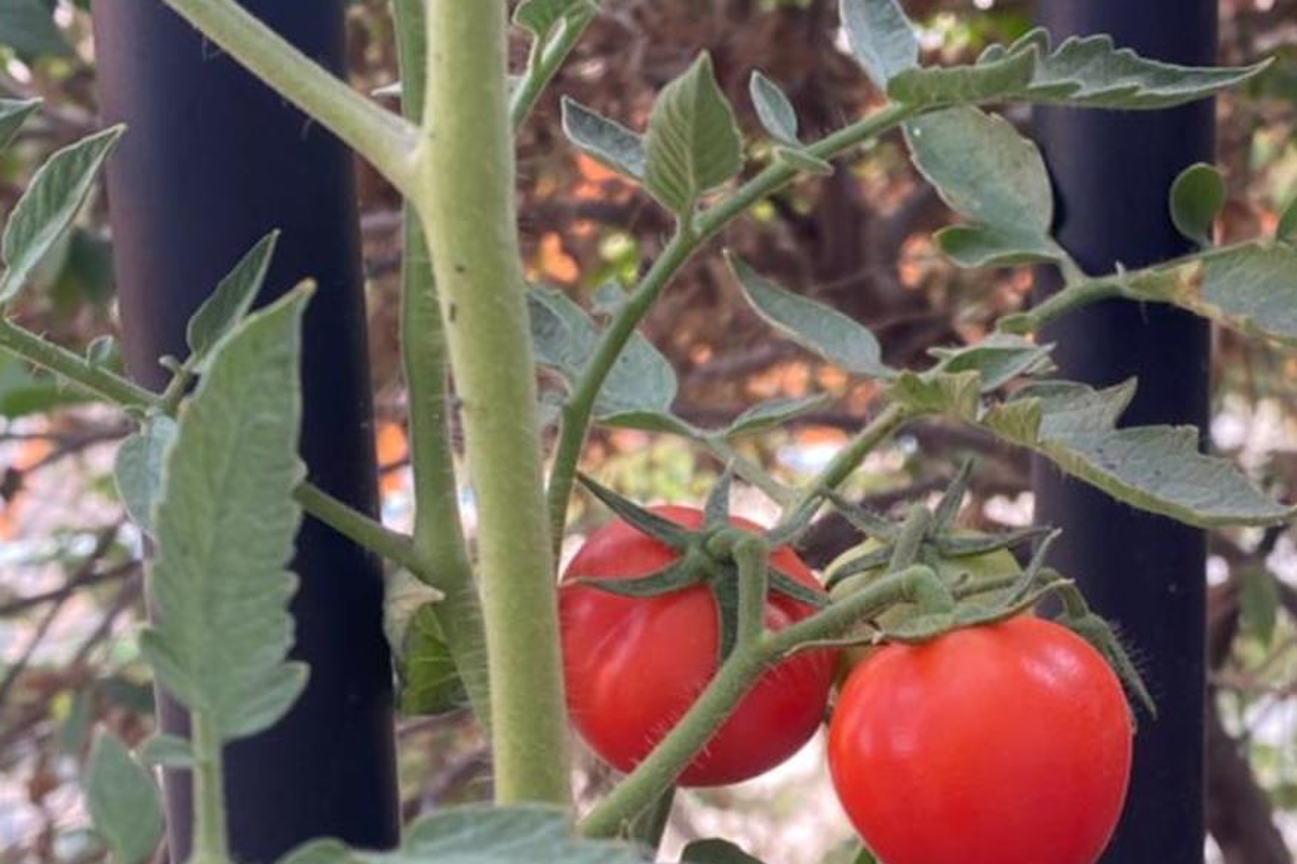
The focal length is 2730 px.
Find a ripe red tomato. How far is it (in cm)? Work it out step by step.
Pixel: (982, 761)
Edge pixels: (833, 778), (1127, 743)
Size in the image = √((1127 − 833)² + (778 − 743)²) = 296 px
True size ≈ 4.0 cm
Depth = focal length × true size / size in the image = 2730 × 4.0 / 296 = 36.9 cm
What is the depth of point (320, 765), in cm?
38.5
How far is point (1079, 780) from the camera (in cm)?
37.1
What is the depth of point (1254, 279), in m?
0.371
